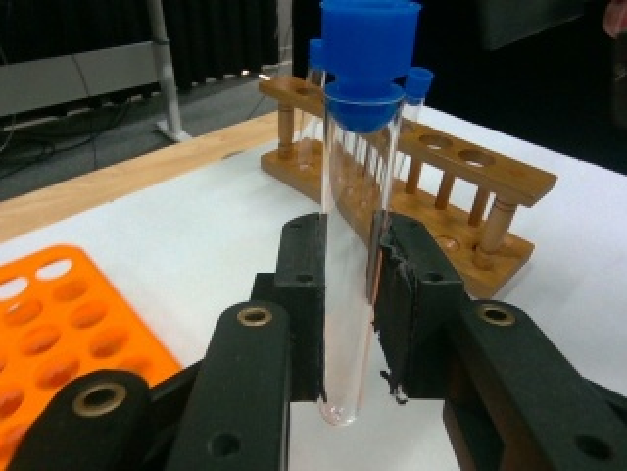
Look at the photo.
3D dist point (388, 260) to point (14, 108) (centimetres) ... 173.3
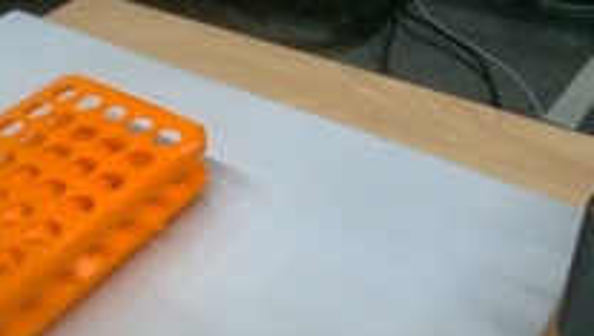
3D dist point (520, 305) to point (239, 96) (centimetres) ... 23.8
